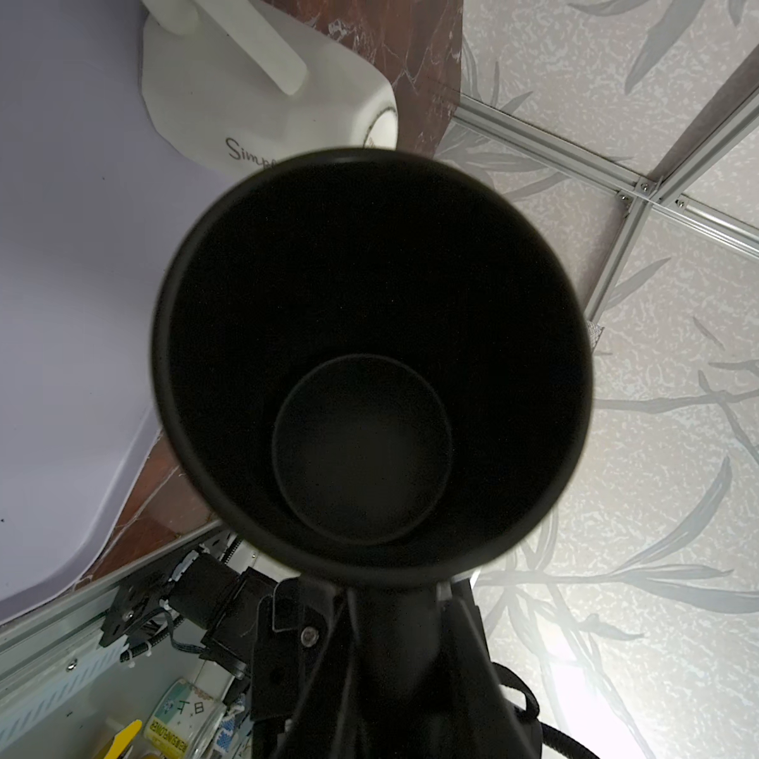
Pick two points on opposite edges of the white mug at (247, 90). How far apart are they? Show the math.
Real size ≈ 12.3 cm
Opposite edges: (141, 90), (392, 90)
Apparent size = 392 - 141 = 251 px
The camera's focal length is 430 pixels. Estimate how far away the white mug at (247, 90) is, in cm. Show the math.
Distance = focal length * real size / apparent size = 430 * 12.3 / 251 = 21.1 cm
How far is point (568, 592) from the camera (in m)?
0.76
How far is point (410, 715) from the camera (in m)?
0.07
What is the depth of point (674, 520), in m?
0.74
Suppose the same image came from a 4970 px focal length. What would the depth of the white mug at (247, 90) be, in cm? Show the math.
Distance = focal length * real size / apparent size = 4970 * 12.3 / 251 = 243.5 cm
